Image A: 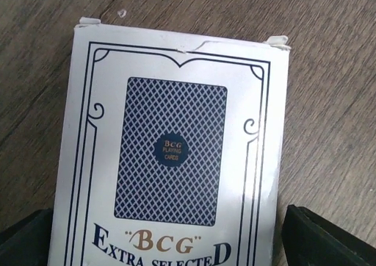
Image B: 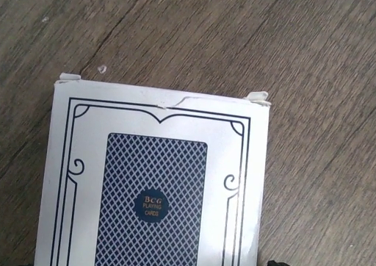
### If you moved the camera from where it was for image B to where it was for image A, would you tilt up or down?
Down.

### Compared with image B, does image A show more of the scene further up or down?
Down.

